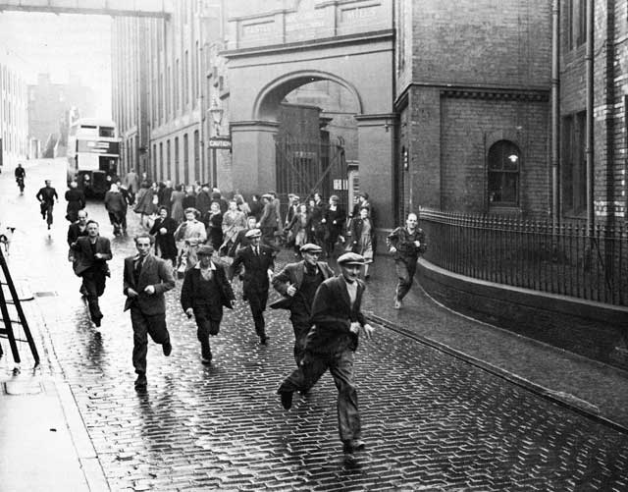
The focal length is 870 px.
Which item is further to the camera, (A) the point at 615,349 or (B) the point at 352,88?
(B) the point at 352,88

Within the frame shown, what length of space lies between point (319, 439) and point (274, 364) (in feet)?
10.2

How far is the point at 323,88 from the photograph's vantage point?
3631 centimetres

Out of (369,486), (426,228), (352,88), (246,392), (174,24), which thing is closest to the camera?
(369,486)

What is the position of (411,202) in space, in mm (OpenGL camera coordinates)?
(2303, 1019, -20438)

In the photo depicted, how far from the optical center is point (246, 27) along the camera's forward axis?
27.8 metres

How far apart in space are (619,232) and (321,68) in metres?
16.3

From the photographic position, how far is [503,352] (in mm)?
11547

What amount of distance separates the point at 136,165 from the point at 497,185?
43.2 metres

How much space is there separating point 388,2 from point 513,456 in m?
19.1

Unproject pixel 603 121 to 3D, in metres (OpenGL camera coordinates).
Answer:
(5.17, 2.22, -15.45)

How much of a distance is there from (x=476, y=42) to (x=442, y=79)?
48.4 inches

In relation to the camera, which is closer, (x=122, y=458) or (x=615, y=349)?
(x=122, y=458)

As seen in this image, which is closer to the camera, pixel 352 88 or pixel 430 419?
pixel 430 419

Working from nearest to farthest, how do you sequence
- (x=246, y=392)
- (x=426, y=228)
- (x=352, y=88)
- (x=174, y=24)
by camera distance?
1. (x=246, y=392)
2. (x=426, y=228)
3. (x=352, y=88)
4. (x=174, y=24)

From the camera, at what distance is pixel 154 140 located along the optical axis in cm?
5431

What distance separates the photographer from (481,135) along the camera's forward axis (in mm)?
20797

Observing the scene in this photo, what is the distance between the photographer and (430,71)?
2027 centimetres

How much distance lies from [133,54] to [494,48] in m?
46.6

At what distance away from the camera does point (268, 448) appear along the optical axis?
7.26 m

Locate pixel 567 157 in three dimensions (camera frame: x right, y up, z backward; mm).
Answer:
(5531, 1926, -18891)

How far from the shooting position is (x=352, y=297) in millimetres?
7684

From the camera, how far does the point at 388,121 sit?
2412 cm
